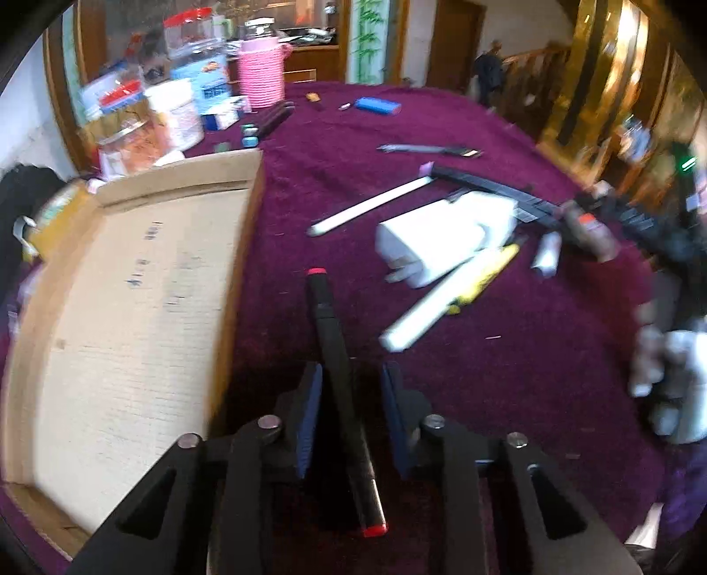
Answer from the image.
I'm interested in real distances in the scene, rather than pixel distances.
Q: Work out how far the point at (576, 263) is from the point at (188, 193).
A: 380 millimeters
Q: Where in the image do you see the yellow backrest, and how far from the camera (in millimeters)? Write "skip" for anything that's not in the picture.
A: skip
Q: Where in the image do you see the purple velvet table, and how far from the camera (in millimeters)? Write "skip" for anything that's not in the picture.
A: (508, 376), 140 millimeters
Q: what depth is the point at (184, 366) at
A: 128 millimeters
